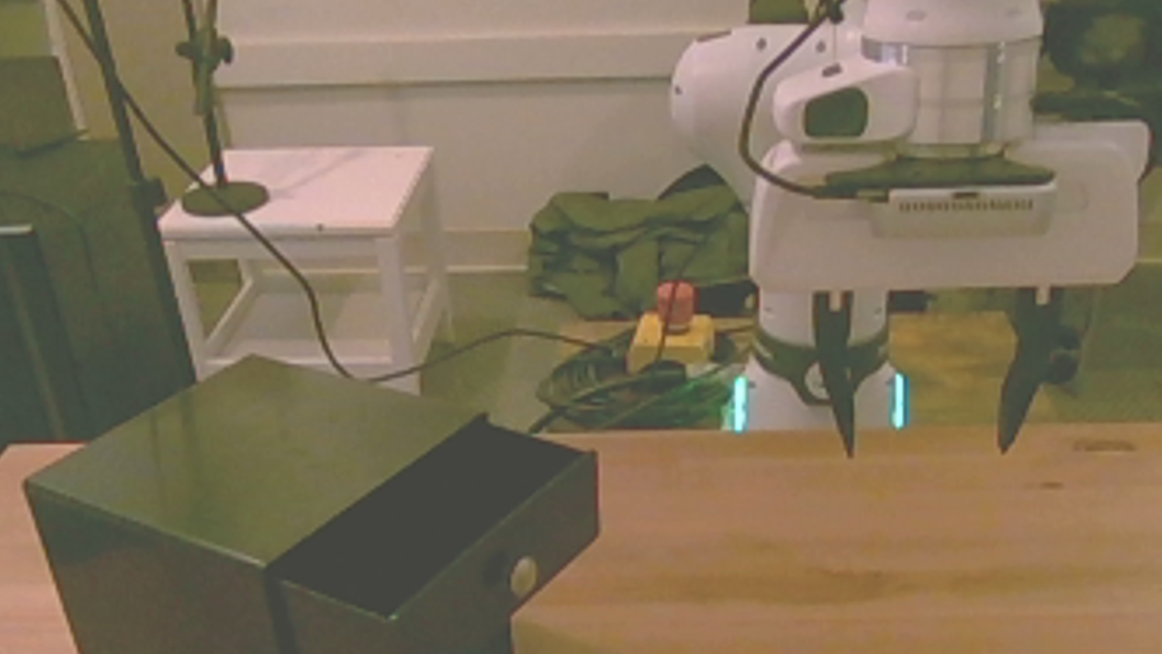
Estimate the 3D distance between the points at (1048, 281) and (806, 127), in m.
0.15
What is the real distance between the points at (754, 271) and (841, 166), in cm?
7.0
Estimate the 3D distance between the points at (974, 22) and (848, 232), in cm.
11.7
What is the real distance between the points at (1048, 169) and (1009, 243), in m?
0.04
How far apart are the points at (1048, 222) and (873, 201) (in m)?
0.09
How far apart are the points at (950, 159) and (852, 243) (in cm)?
6.4
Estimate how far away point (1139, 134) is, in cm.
68.1
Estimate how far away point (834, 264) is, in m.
0.71
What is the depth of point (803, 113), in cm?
66.1
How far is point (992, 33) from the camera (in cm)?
62.8
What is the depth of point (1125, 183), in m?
0.68
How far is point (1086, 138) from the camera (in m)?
0.68
